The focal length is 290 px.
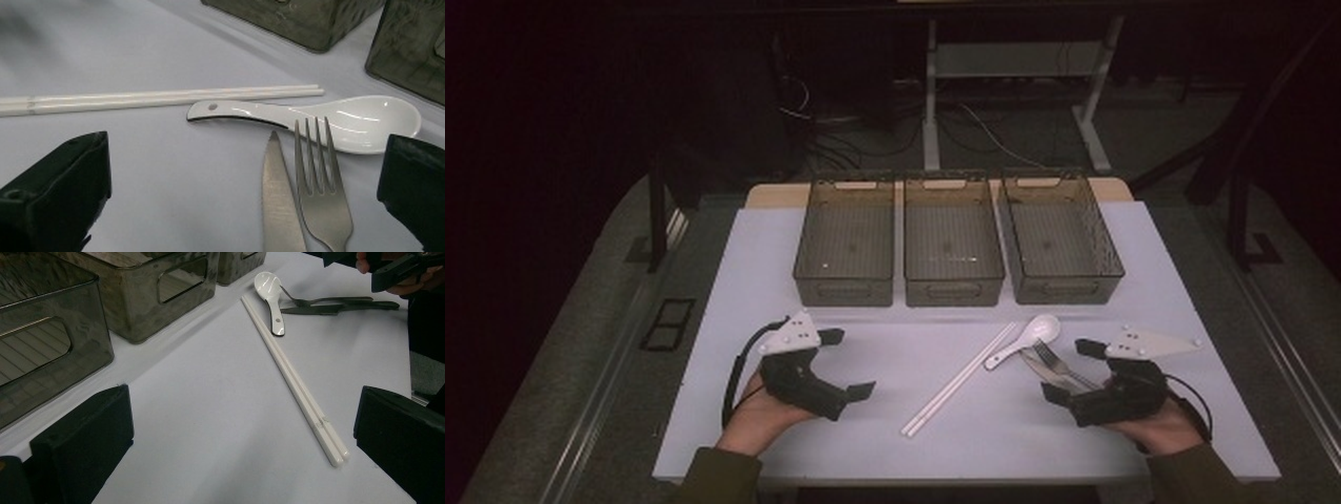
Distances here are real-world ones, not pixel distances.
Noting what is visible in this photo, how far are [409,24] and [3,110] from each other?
28.9 centimetres

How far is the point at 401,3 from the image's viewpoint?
16.6 cm

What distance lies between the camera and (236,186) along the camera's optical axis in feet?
0.534

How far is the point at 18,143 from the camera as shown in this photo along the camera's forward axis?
20.1 cm

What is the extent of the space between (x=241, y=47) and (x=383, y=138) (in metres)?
0.129

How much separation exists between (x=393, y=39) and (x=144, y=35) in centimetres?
20.3

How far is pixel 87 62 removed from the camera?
254 mm

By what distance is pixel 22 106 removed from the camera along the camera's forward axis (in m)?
0.225

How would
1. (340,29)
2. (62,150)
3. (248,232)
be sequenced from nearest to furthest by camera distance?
(62,150), (248,232), (340,29)

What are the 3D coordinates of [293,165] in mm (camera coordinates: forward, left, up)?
(168, -40, -23)

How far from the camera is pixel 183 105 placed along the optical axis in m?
0.208

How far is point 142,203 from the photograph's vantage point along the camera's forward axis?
0.535ft

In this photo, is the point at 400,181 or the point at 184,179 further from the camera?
the point at 184,179

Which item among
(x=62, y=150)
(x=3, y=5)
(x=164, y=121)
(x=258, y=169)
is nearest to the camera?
(x=62, y=150)

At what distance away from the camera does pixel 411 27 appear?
0.169 meters

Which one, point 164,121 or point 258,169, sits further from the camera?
point 164,121

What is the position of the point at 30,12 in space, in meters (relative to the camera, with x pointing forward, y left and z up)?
(0.328, 0.224, 0.132)

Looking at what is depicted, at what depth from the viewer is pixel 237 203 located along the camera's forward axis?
157 millimetres

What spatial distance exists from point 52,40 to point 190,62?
155mm

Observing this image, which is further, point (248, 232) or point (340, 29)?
point (340, 29)

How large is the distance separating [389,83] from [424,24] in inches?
1.79

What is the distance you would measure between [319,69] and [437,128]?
8.1 cm

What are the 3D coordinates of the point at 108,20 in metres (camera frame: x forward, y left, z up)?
(0.296, 0.119, 0.109)
